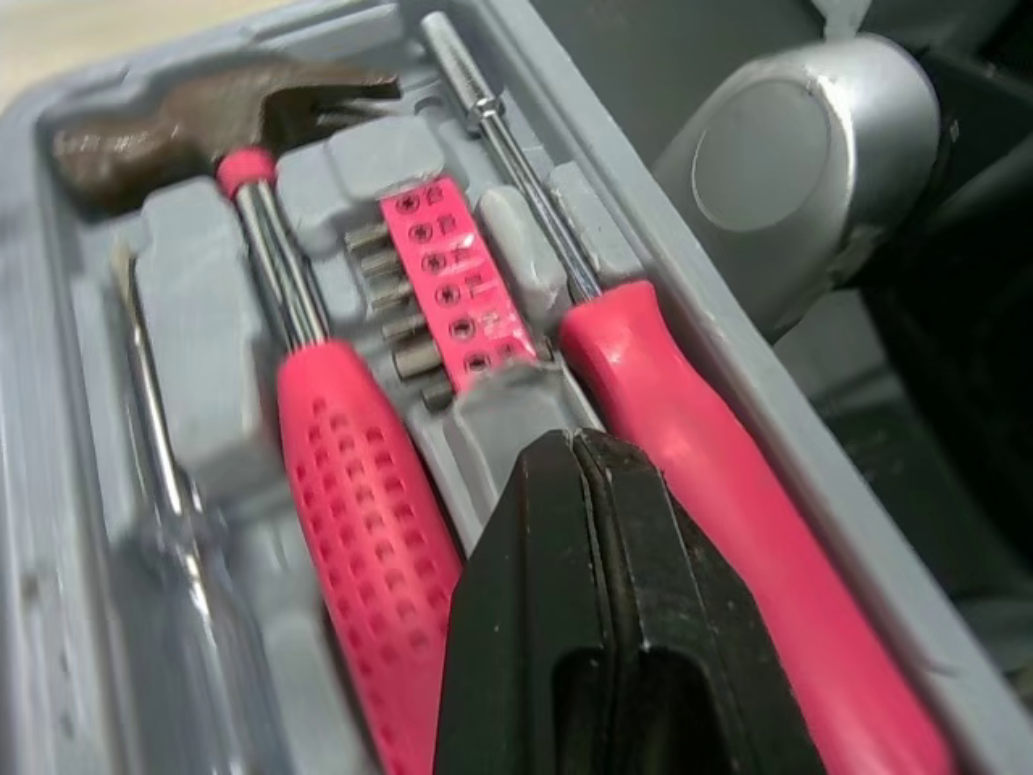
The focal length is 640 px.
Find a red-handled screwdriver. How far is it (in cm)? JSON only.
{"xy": [727, 486], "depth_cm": 9.5}
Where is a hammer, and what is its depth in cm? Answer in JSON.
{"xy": [347, 486], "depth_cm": 9.7}
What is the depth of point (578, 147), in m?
0.12
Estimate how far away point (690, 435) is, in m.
0.10
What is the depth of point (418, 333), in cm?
11.6
